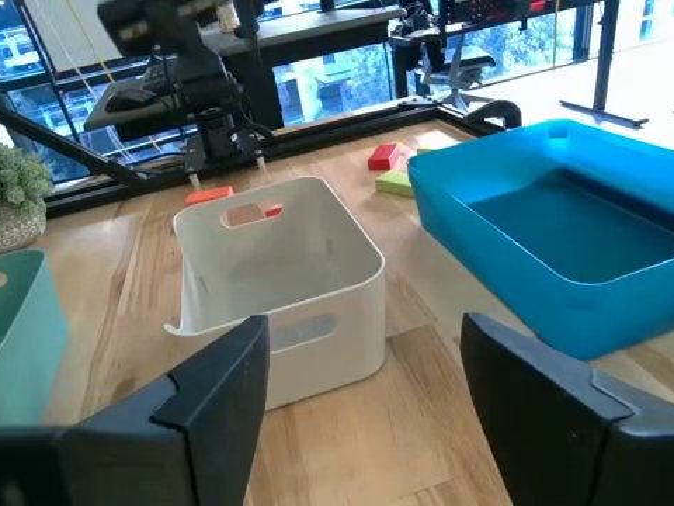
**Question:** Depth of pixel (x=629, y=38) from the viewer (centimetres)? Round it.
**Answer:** 351

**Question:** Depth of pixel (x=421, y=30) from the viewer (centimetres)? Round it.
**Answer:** 236

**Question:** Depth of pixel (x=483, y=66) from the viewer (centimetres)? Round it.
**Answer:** 309

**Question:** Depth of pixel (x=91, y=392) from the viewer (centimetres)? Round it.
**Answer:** 34

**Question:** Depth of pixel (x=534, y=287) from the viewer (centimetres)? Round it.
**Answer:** 30

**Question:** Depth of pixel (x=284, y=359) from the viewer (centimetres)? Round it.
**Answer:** 28

